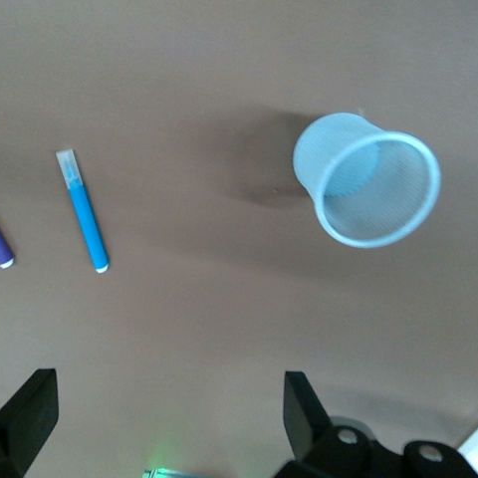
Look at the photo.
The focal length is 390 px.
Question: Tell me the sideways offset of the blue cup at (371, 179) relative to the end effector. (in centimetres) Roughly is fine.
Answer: 18 to the right

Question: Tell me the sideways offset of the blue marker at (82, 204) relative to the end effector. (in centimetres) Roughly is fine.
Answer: 10 to the left

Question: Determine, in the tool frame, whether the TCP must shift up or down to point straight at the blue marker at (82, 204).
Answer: up

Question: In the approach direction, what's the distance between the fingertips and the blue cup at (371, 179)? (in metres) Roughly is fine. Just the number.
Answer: 0.21

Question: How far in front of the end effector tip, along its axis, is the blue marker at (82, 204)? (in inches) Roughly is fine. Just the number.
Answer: 9

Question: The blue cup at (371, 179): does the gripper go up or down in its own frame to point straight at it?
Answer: up

